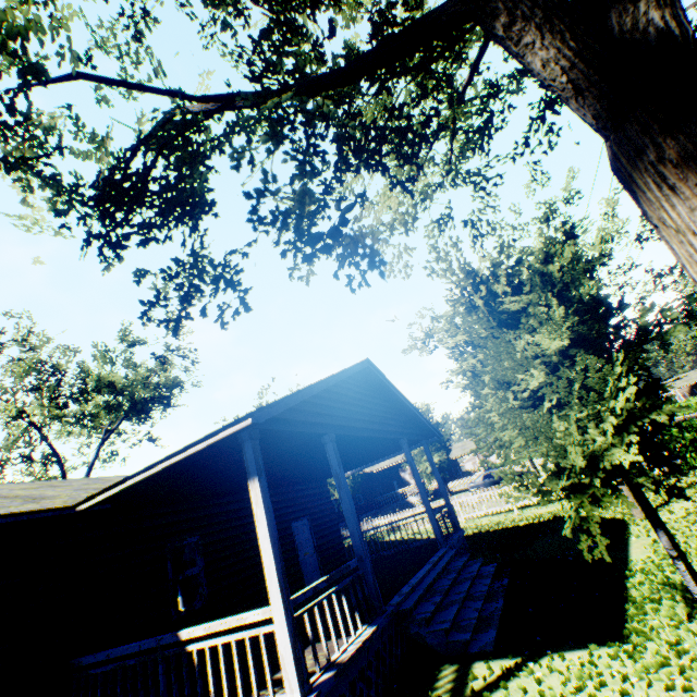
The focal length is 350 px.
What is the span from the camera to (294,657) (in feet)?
14.3

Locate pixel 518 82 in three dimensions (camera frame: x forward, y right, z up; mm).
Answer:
(3521, 1722, 2691)

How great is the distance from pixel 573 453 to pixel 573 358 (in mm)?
1323

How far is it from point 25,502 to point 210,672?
4731 millimetres

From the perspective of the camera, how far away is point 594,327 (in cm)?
507

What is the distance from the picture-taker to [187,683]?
5.06 meters

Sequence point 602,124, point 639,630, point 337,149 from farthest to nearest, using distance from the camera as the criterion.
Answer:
point 639,630, point 337,149, point 602,124

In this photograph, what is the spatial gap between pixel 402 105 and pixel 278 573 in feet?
17.6

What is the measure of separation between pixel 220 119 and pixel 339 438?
7540 mm

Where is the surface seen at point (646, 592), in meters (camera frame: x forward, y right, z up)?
(6.21, 5.31, -4.36)

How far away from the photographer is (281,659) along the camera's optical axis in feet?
14.5

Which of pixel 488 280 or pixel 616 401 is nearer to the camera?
pixel 616 401

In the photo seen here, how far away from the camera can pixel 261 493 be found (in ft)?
17.0

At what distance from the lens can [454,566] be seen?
363 inches

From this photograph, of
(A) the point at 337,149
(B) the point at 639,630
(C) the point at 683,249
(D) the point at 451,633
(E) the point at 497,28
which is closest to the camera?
(C) the point at 683,249

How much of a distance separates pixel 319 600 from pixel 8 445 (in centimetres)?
2350

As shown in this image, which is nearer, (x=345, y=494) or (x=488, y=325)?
(x=488, y=325)

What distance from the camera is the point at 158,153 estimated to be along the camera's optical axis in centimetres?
120

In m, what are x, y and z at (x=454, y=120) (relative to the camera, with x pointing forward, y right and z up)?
(3.49, 1.06, 2.29)

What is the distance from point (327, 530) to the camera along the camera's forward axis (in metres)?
14.2

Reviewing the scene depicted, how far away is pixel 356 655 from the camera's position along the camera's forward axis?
16.9 ft

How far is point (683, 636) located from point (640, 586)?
1.96 metres

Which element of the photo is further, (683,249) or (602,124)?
(602,124)
